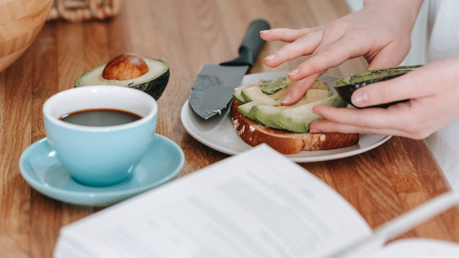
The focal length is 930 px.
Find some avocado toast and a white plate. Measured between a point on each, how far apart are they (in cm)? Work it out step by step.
Avocado toast: pixel (284, 119), depth ≈ 86.5 cm
White plate: pixel (234, 145), depth ≈ 87.2 cm
Gap in the image plane ≈ 5.3 cm
Depth gap = 87.2 - 86.5 = 0.7 cm
Straight-line distance = sqrt(gap in the image plane^2 + depth gap^2) = sqrt(5.3^2 + 0.7^2) = 5.3 cm
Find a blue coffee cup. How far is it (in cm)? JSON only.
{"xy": [100, 141], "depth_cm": 74.2}
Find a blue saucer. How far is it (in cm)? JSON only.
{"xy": [85, 195], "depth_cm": 75.2}
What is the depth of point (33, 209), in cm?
77.6
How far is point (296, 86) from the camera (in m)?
0.89
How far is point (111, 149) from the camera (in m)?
0.75
